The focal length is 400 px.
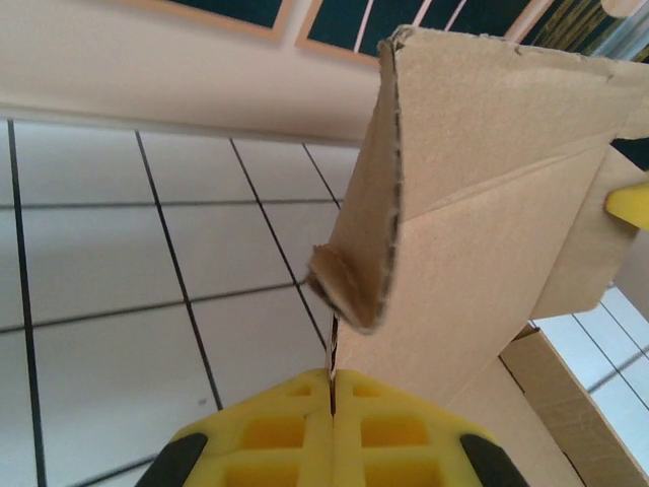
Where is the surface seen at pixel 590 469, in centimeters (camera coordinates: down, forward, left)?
(19.8, 35.2, -23.7)

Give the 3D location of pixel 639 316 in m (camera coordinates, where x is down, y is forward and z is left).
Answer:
(0.113, 0.638, -0.509)

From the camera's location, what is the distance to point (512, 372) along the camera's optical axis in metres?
0.397

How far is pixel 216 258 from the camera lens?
34.5 cm

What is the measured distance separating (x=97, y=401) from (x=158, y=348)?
48 millimetres

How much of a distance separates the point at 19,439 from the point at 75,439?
0.026m

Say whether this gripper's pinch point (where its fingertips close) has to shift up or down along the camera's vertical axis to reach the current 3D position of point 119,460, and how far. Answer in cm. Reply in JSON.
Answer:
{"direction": "down", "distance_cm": 8.8}

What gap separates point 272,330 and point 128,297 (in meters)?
0.111

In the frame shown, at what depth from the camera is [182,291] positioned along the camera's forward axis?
1.021ft

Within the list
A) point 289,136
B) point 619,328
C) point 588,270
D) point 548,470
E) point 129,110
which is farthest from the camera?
point 619,328

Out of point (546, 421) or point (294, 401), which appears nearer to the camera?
point (294, 401)

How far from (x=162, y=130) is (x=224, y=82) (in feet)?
0.285

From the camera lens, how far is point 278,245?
38.7 cm

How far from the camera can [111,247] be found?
0.307 meters

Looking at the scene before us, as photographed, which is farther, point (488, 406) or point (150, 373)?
point (488, 406)

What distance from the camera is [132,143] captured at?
384mm

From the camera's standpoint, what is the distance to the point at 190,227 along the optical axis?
13.88 inches

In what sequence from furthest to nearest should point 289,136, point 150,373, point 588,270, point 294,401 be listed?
point 289,136 > point 588,270 > point 150,373 > point 294,401

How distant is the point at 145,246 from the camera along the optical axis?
32.1 centimetres

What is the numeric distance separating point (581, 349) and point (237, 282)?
44.5 cm

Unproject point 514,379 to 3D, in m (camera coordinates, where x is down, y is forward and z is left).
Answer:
(0.135, 0.400, -0.193)

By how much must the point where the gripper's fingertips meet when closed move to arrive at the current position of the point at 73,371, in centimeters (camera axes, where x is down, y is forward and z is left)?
(4.3, 15.0, 15.4)

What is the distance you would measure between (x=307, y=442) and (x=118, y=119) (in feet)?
1.378

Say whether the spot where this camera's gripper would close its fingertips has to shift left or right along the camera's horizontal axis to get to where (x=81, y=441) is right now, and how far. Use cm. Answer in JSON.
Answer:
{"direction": "left", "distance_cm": 13.8}

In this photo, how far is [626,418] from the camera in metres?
0.457

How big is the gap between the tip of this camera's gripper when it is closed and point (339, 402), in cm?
1.9
